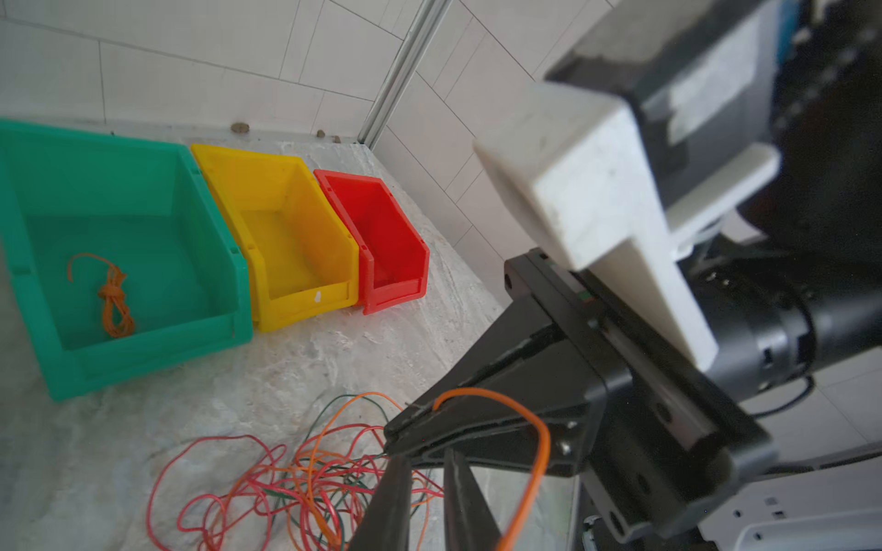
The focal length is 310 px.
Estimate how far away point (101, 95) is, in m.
0.341
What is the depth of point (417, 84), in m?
0.632
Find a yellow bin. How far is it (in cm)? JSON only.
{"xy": [292, 236], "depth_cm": 40.3}
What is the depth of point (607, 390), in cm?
9.7
